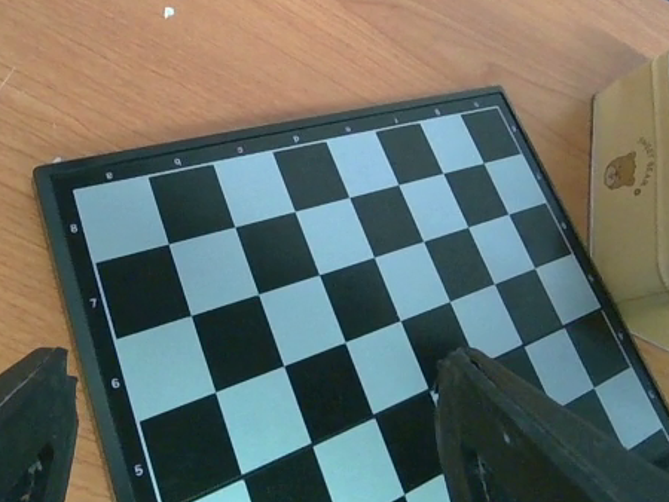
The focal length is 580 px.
sideways offset of the board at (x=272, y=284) from fingertips - 7 millimetres to the right
TCP approach distance the board - 140 millimetres
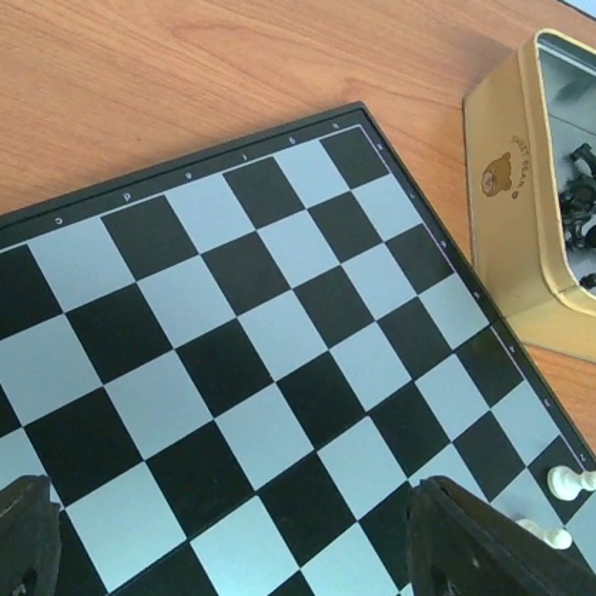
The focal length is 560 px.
sideways offset of the white pawn at (x=565, y=482) from fingertips - 156 millimetres to the right
TCP approach distance the board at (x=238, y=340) - 135 millimetres
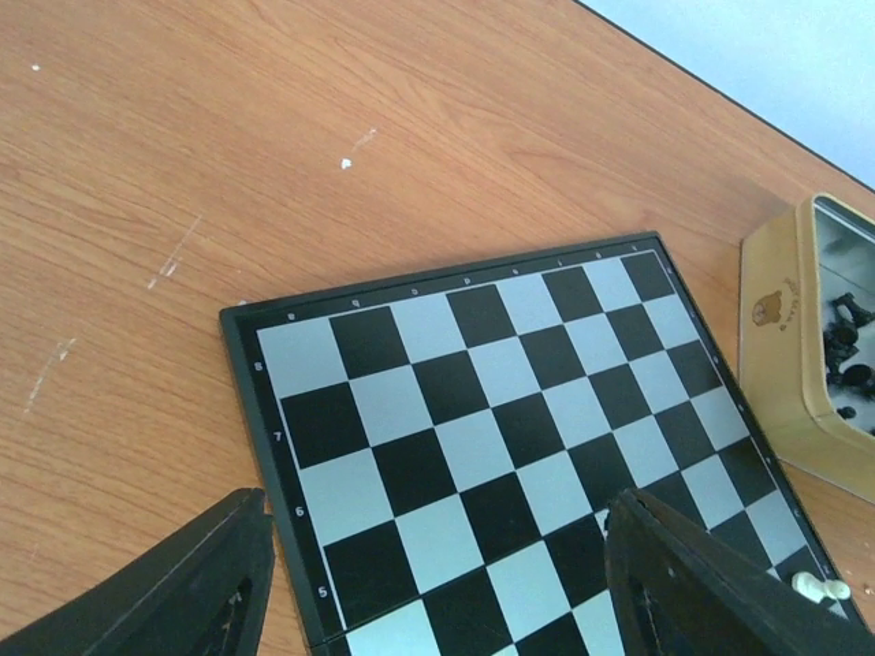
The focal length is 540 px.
sideways offset of the board at (x=451, y=422) from fingertips - 6 millimetres to the right
TCP approach distance the white pawn - 122 millimetres
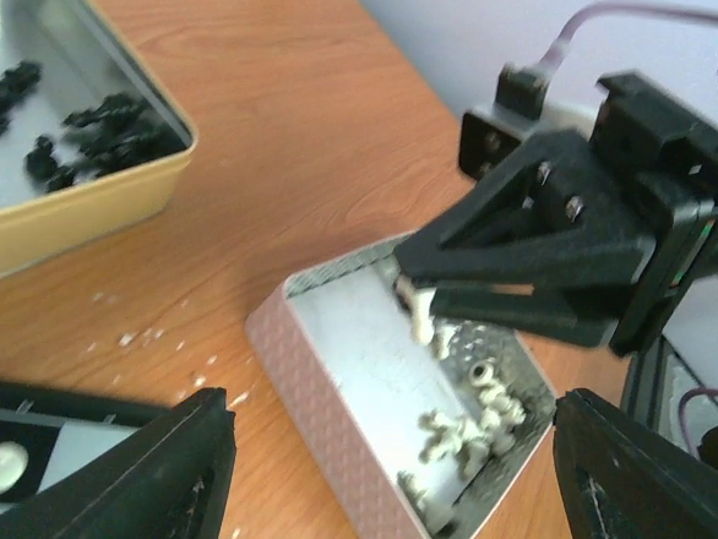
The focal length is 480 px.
sideways offset of the pawn at (x=42, y=165) from fingertips - 192 millimetres to the left
TCP approach distance the pawn at (x=42, y=165) - 179 millimetres
